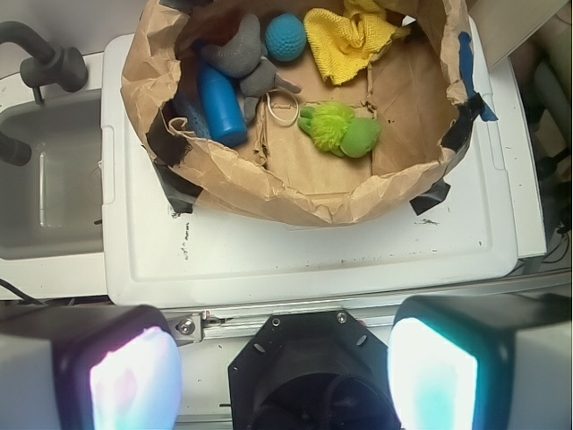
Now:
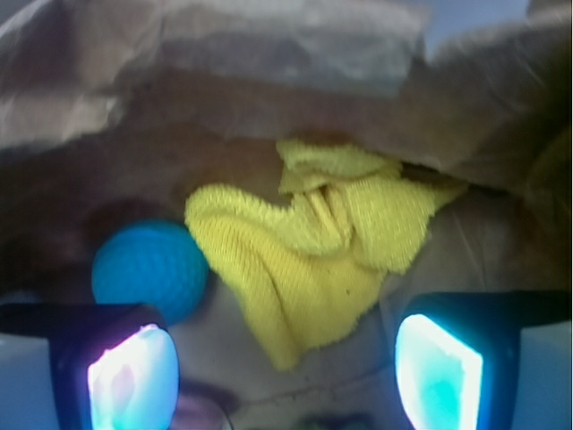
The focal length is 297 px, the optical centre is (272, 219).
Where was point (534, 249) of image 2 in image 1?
[435, 65]
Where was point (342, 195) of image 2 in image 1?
[362, 21]
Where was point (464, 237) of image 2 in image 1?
[409, 62]
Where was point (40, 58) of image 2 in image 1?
out of view
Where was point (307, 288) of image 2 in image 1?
[341, 61]
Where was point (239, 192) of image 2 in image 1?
[327, 11]
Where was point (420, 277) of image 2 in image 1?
[387, 71]
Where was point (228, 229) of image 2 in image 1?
[318, 28]
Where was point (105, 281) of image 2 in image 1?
[276, 26]
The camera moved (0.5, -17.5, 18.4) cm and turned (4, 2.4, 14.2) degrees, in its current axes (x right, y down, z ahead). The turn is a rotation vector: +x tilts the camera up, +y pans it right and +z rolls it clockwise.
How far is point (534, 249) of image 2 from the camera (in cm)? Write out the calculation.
In image 1: (435, 65)
Lens distortion: too large to triangulate
Estimated depth ≈ 10.8 cm
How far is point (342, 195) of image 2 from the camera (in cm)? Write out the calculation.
In image 1: (362, 21)
Lens distortion: too large to triangulate
Estimated depth ≈ 10.0 cm
